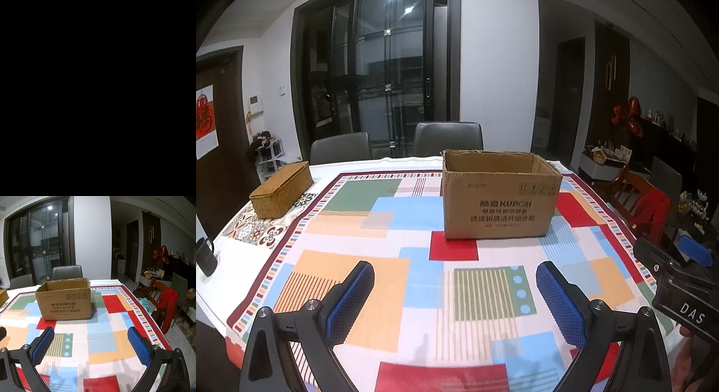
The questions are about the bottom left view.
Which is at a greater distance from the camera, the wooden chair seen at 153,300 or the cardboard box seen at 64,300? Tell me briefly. That's the wooden chair.
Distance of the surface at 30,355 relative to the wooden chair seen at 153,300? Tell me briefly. Around 36.5 inches.
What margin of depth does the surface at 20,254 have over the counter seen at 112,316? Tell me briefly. By about 33.5 inches.
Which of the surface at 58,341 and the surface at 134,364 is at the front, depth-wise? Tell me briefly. The surface at 134,364 is the nearer one.
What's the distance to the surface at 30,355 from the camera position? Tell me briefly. Approximately 1.9 inches.
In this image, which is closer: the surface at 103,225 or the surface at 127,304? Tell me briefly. The surface at 127,304, I think.
